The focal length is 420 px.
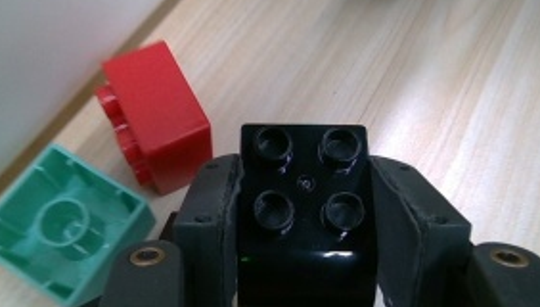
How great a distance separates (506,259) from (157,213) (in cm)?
9.7

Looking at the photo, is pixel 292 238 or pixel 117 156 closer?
pixel 292 238

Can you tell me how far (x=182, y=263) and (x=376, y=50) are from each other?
0.414 ft

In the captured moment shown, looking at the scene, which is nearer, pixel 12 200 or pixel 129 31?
pixel 12 200

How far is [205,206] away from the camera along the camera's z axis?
0.252 feet

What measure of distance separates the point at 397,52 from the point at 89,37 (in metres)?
0.11

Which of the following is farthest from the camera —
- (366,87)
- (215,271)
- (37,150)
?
(366,87)

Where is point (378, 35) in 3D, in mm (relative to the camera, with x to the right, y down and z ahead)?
(43, -47, 168)

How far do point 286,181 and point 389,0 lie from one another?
0.12 meters

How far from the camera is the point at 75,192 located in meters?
0.12

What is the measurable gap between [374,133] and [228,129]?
5.2 cm

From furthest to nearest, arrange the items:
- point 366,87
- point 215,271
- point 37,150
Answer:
point 366,87 → point 37,150 → point 215,271

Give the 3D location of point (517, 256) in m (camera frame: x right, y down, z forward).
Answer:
(0.040, 0.017, 0.066)

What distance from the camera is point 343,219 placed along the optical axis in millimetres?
85

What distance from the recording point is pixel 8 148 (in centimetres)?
11.7

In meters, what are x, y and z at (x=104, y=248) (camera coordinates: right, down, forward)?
(-0.046, 0.026, 0.113)

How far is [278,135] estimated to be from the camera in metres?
0.09

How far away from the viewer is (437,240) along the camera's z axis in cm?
6.8

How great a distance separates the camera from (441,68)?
16.4 cm

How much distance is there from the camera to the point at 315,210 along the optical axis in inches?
3.41

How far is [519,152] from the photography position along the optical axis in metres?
0.15

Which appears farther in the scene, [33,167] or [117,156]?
[117,156]

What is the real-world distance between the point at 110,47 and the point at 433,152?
4.56 inches
